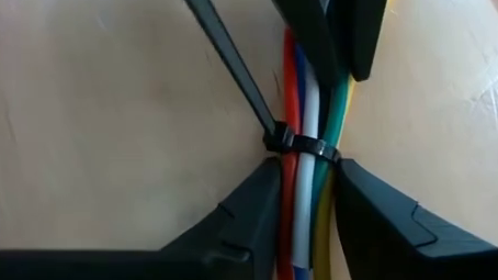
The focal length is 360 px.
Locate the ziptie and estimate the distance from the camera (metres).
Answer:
(301, 145), 0.099 metres

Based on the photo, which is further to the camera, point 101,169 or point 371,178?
point 101,169

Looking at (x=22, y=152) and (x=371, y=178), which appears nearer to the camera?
(x=371, y=178)

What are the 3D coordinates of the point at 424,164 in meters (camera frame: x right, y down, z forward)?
(0.054, 0.008, 0.105)

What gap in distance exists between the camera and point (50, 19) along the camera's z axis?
122 millimetres

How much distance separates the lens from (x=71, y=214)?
0.349ft

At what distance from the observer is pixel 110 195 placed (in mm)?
108

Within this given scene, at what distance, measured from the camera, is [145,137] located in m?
0.112

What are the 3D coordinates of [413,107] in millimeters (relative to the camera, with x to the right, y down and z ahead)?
(53, -11, 110)

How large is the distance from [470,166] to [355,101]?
40 mm

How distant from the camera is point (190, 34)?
121 mm

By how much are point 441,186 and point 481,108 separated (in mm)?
30

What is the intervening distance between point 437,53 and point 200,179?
3.50 inches

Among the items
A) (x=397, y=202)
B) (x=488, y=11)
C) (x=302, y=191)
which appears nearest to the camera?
(x=397, y=202)

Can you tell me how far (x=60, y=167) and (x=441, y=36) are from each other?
12.9 centimetres

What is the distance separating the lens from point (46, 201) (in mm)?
107

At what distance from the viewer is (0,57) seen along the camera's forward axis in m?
0.119

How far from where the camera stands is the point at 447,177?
104 mm
